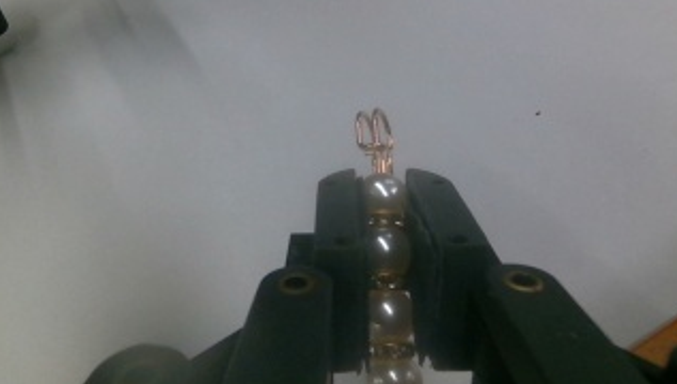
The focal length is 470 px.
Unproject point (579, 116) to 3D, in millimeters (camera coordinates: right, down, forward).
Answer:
(108, -34, 207)

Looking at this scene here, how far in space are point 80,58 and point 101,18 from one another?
0.039m

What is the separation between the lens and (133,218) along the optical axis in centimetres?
21.7

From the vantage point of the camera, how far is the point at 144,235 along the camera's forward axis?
0.692 ft

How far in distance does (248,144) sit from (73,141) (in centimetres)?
10.3

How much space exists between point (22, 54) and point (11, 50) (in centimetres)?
1.3

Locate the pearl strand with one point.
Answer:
(383,246)

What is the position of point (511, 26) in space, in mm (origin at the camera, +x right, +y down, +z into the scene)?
(92, -88, 245)

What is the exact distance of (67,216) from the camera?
224 mm

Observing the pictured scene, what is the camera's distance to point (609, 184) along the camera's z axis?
187mm

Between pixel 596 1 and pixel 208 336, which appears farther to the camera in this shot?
pixel 596 1

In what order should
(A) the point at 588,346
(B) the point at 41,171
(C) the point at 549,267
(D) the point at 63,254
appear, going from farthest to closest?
(B) the point at 41,171, (D) the point at 63,254, (C) the point at 549,267, (A) the point at 588,346

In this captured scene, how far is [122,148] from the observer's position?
0.797 ft

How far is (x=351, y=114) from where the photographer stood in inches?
9.03

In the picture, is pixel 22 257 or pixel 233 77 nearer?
pixel 22 257

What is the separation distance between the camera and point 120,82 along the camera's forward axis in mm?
272

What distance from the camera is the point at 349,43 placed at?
25.8 centimetres

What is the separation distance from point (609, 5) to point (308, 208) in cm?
19.2
